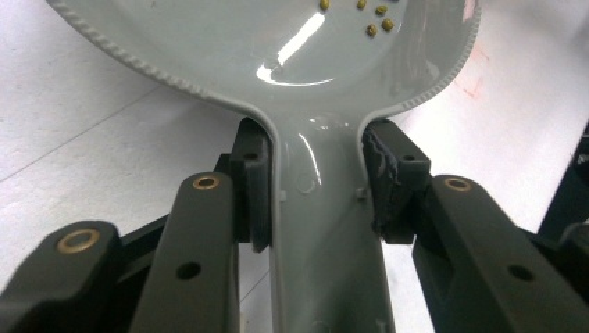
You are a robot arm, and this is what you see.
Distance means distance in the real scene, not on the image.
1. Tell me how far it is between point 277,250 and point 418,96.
6.6 cm
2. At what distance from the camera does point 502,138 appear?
19.8 cm
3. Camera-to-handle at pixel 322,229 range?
8.2 cm
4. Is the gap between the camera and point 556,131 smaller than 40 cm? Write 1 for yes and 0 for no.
1
